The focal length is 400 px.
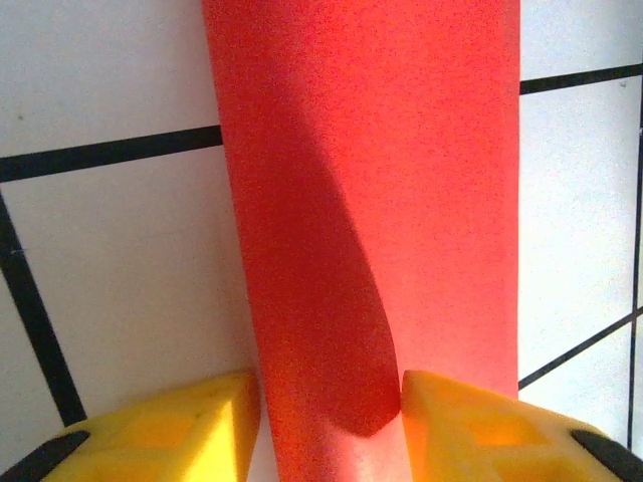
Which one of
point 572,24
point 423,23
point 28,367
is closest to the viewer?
point 28,367

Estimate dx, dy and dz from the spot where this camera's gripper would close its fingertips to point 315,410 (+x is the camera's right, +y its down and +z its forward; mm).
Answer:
(-2, 5, 0)

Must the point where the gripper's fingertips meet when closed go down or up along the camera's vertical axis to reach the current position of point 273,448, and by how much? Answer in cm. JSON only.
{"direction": "down", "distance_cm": 1.7}

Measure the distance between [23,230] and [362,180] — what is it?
6.6 centimetres

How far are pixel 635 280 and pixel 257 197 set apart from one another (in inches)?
6.70

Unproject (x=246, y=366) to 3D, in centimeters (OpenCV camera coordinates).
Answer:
(-1.7, 2.8, 9.2)

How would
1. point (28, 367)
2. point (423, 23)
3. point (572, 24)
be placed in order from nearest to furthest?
point (28, 367)
point (423, 23)
point (572, 24)

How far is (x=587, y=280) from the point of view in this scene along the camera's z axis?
14.9 cm

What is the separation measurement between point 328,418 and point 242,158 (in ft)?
0.209

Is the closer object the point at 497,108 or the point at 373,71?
the point at 373,71

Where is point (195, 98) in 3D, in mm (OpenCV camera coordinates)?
(-24, -28, 77)

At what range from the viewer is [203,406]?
73 mm

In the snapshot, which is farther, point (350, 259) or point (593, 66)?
point (593, 66)

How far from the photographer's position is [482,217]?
113 millimetres

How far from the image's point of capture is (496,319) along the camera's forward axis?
0.124 metres

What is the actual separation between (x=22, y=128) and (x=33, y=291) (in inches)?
1.12

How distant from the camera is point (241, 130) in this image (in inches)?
3.09

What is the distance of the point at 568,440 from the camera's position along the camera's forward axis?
6.1cm

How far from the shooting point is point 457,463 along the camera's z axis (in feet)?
0.197

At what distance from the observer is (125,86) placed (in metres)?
0.071

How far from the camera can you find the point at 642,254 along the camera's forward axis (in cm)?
16.5

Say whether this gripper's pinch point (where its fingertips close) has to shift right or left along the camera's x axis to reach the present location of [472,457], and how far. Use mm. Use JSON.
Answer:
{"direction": "right", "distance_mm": 21}

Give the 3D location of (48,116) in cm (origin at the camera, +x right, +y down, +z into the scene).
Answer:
(-4.6, -2.2, 6.7)

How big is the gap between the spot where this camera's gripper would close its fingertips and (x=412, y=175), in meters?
0.055

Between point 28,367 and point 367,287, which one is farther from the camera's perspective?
point 367,287

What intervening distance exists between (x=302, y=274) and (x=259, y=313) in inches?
0.50
